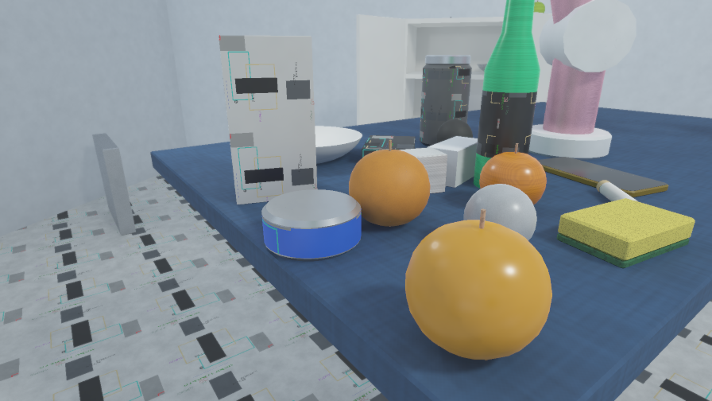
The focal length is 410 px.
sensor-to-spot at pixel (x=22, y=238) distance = 85.4 inches
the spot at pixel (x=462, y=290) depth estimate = 7.6 inches
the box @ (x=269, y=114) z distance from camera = 16.8 inches
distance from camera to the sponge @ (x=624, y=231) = 12.6 inches
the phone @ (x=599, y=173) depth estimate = 20.9 inches
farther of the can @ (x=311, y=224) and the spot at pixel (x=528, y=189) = the spot at pixel (x=528, y=189)
